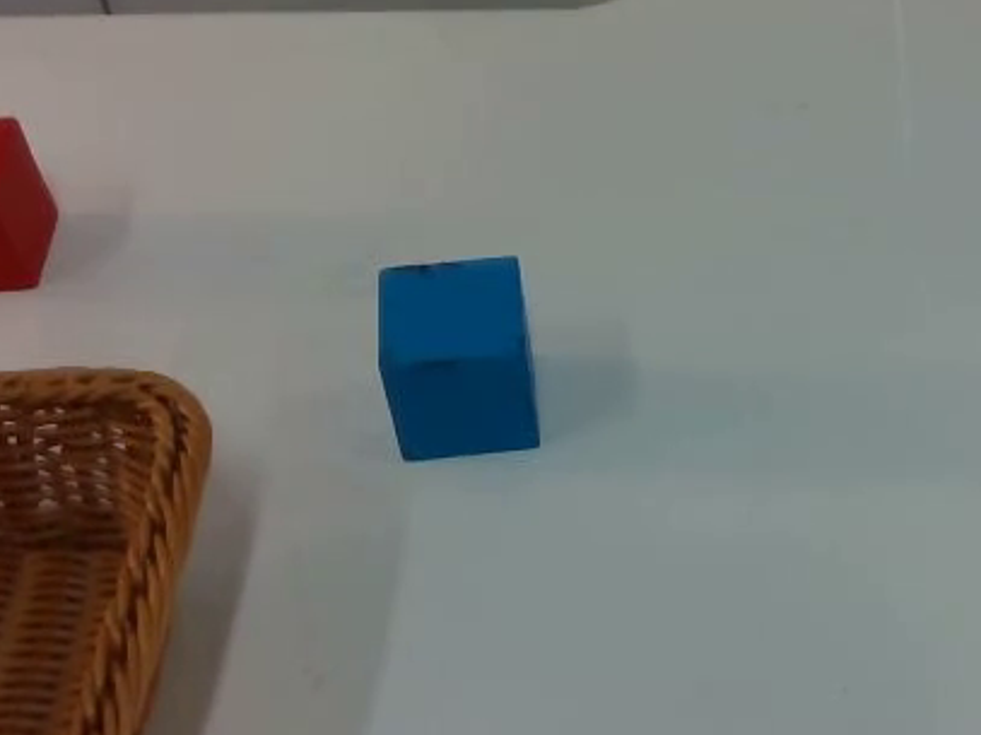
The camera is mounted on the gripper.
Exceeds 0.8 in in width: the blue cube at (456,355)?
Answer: yes
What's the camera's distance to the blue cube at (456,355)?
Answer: about 19.3 in
